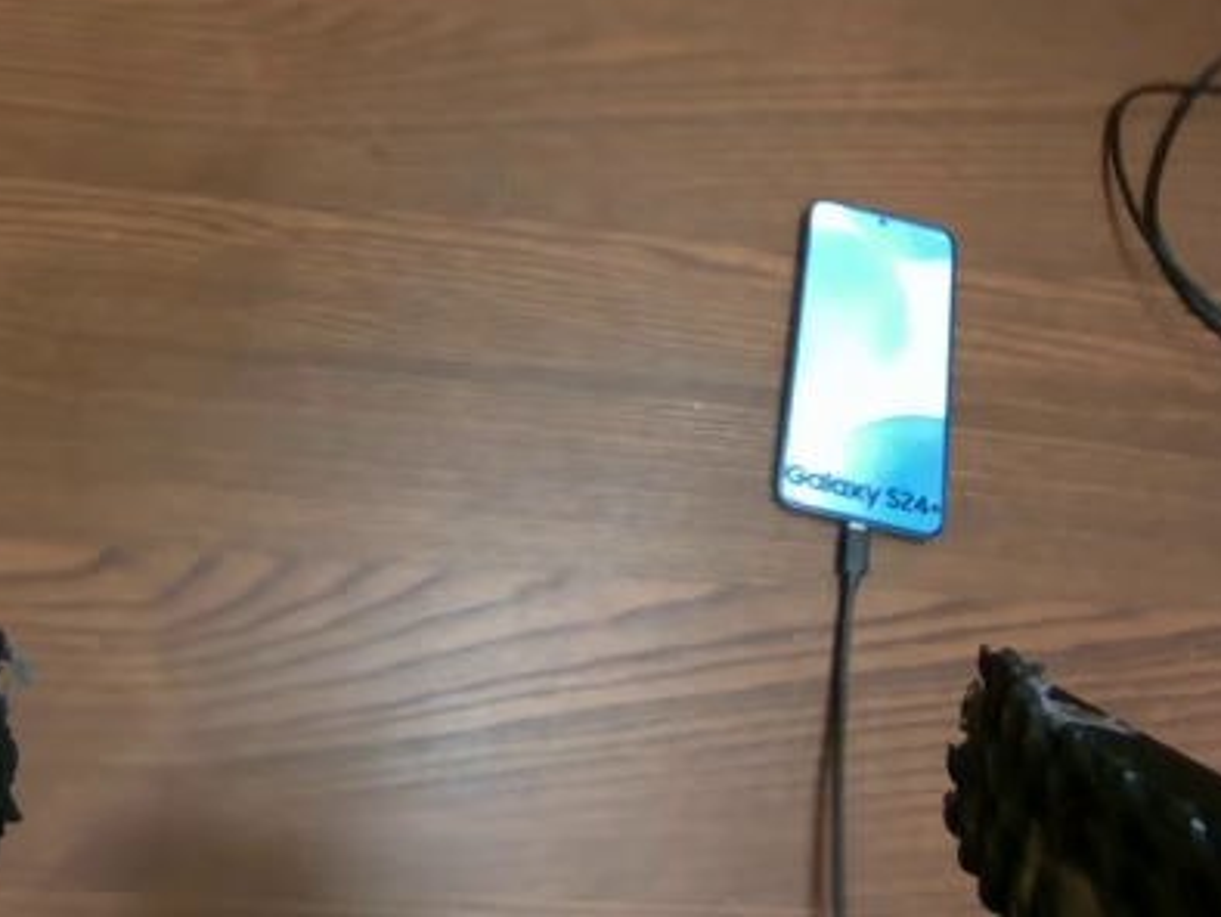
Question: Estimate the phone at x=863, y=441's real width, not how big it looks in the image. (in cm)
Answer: 7.4

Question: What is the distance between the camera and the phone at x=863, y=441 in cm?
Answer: 44.8

